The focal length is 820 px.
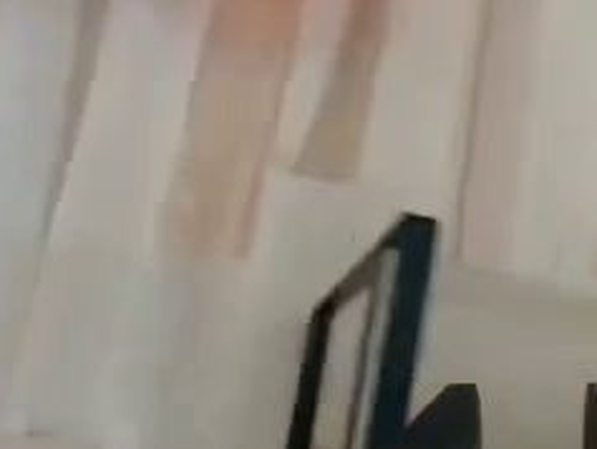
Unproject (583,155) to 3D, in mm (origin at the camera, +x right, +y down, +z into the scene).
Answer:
(160, -40, 448)

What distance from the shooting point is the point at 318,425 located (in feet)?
1.29

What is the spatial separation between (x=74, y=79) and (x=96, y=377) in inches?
5.52

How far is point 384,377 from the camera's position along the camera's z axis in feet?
0.73

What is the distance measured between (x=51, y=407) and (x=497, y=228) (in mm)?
230

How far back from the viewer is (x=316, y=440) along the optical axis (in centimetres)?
39.1

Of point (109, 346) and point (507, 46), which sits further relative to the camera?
point (507, 46)

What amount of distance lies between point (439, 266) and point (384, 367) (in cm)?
5.5

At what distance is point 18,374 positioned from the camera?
38.5 cm

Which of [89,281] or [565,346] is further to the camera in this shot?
[89,281]

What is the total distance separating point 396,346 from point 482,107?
254 millimetres

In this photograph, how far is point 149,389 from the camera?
38.9cm

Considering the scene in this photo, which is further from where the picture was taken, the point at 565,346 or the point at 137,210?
the point at 137,210

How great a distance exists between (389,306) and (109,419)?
0.20 m

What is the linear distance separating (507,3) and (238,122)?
0.17 metres

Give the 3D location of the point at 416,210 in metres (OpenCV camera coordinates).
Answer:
(0.062, -0.007, 0.427)

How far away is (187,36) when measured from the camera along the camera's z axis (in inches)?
17.11

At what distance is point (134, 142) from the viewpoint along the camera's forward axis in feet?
1.37

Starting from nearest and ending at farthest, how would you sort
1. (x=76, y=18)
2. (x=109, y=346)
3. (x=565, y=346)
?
1. (x=565, y=346)
2. (x=109, y=346)
3. (x=76, y=18)

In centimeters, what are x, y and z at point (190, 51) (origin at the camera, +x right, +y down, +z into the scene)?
(-5.0, -8.4, 43.3)

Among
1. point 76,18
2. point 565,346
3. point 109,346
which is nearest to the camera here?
point 565,346

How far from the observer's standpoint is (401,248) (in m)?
0.23

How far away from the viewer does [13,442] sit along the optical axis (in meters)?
0.38
